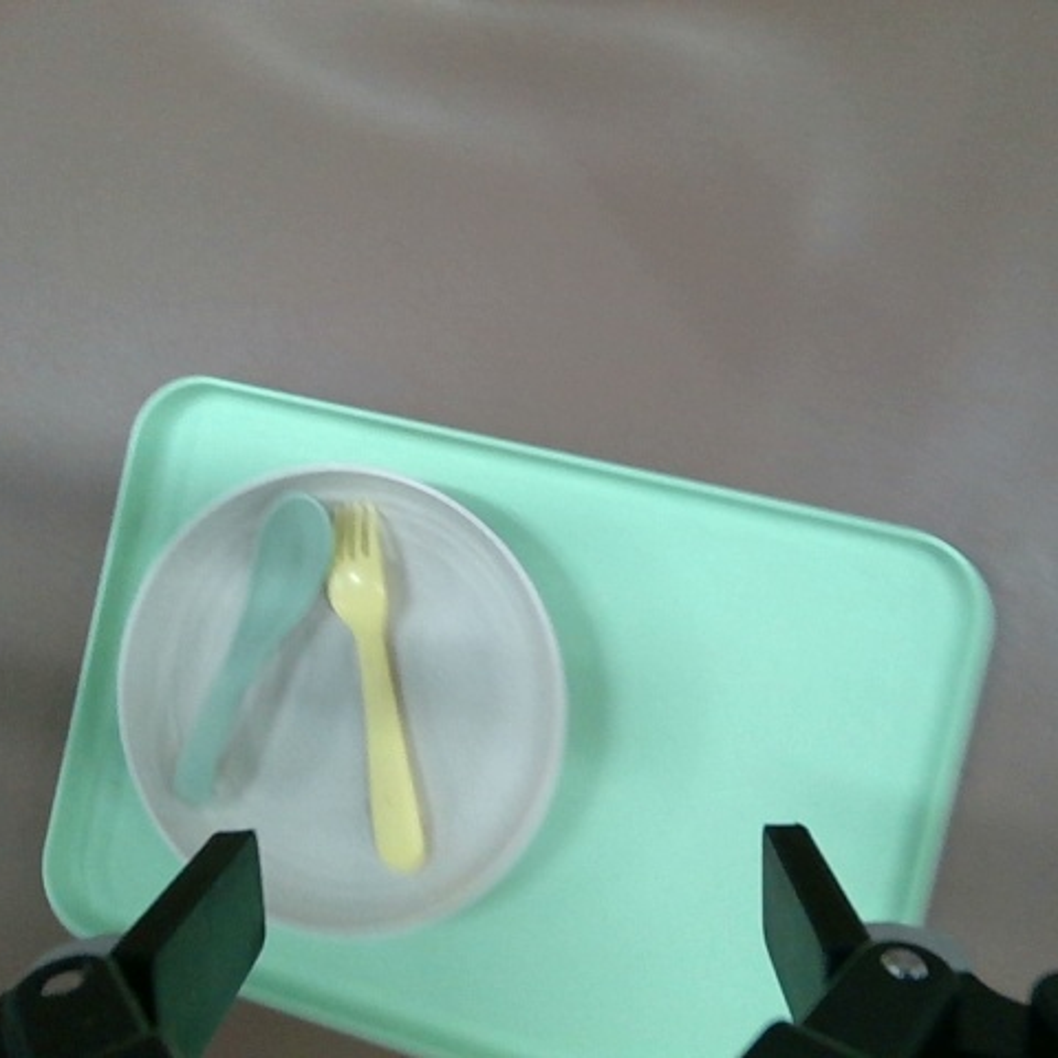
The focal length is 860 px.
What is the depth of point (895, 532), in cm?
34.0
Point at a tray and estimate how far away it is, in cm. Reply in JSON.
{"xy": [741, 662], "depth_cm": 35.1}
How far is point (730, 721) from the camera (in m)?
0.351
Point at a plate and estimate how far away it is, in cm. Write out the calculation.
Pixel: (477, 684)
Opposite edges: (341, 468), (341, 931)
Size in the image = 931 - 468 = 463 px
Actual size ≈ 20.0 cm
Depth = focal length * actual size / size in the image = 860 * 20.0 / 463 = 37.1 cm
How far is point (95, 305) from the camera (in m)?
0.405
